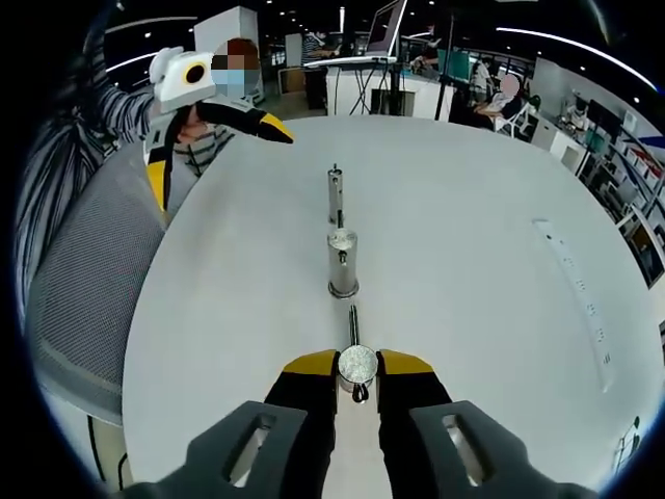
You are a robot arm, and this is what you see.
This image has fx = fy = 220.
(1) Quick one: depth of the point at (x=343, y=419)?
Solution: 0.126 meters
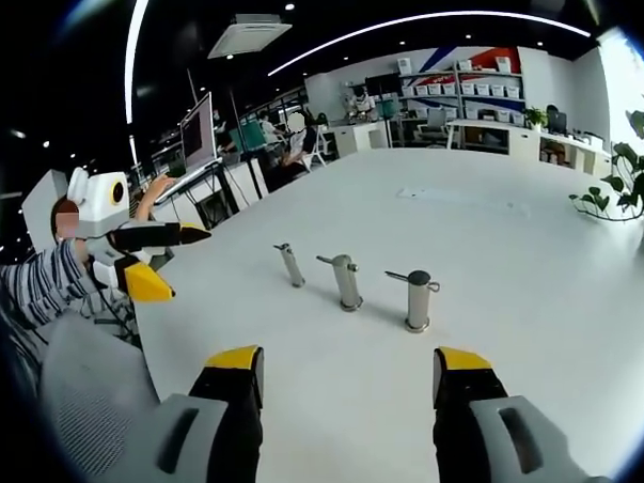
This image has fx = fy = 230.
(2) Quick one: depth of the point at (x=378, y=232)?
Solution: 0.378 meters
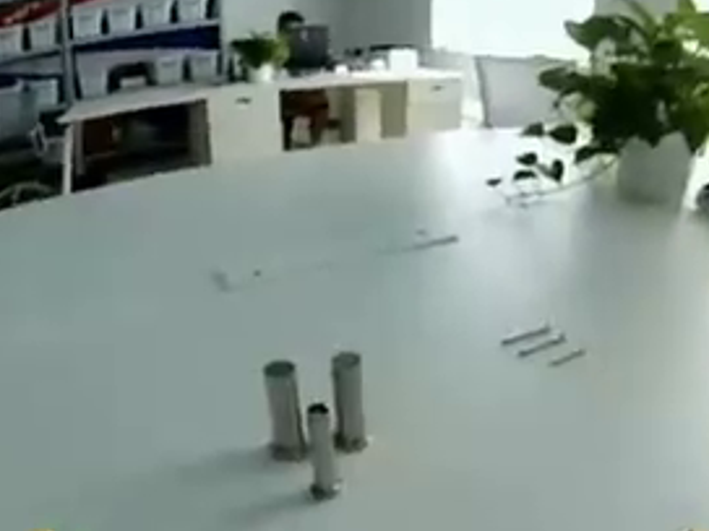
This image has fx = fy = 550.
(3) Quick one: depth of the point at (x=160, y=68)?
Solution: 4.779 meters
